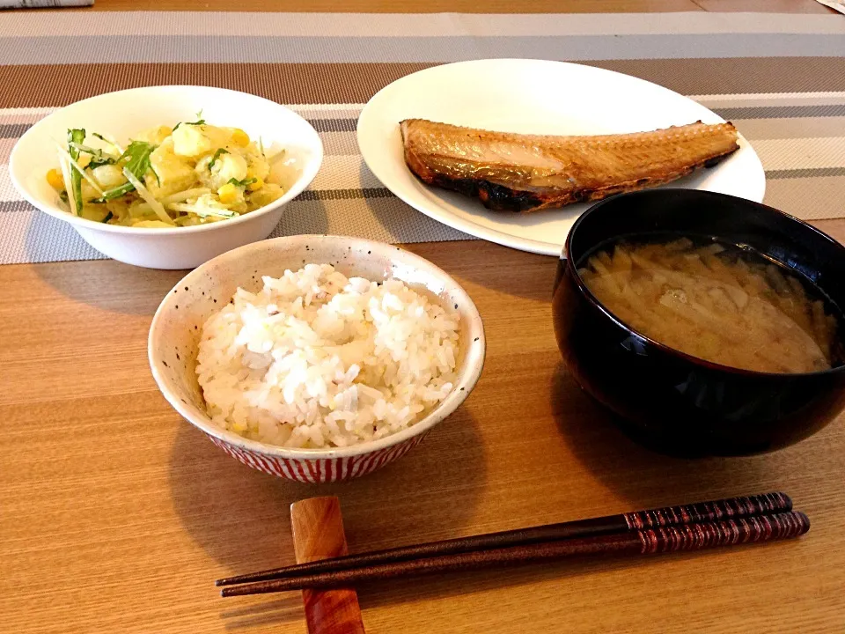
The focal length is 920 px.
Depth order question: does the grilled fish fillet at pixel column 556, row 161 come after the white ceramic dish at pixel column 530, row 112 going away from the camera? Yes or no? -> no
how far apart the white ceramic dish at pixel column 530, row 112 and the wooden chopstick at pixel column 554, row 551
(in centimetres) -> approximately 33.0 centimetres
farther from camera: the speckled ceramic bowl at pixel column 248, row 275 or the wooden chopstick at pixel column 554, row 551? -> the speckled ceramic bowl
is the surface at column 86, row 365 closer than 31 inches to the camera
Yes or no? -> yes
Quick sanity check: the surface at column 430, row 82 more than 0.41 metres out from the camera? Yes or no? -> yes
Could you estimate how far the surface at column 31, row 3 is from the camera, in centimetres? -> approximately 66.8 centimetres
